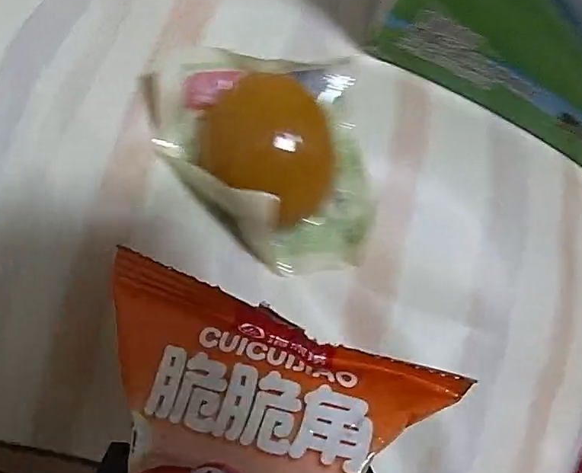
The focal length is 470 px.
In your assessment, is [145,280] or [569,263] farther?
[569,263]

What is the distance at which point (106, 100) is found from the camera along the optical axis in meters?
0.159

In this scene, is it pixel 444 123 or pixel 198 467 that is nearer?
pixel 198 467

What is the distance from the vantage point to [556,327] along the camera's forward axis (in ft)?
0.591

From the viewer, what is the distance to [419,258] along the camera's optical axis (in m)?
0.174

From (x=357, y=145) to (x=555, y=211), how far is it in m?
0.101

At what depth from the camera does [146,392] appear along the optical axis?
8.4 cm

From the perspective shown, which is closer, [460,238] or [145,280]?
[145,280]

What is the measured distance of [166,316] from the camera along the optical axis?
0.293ft

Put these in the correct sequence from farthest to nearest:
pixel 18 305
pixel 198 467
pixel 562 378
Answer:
pixel 562 378, pixel 18 305, pixel 198 467

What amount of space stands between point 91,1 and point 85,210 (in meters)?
0.100

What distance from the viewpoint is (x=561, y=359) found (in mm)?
177

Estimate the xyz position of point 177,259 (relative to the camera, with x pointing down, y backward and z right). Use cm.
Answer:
(0.7, -15.1, -3.7)

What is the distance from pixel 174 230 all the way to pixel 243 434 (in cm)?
8.7

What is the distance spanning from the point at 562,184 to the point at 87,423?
0.226 metres

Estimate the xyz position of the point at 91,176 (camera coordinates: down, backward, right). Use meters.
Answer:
(-0.023, -0.150, -0.067)

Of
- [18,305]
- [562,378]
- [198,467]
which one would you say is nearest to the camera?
[198,467]

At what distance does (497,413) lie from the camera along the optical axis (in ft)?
0.542

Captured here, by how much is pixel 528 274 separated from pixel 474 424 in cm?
6.8

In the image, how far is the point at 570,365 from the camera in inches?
6.99

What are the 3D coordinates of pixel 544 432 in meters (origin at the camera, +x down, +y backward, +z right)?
(0.077, -0.168, 0.112)

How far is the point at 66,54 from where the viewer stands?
0.162 metres

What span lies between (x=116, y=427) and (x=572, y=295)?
0.643ft
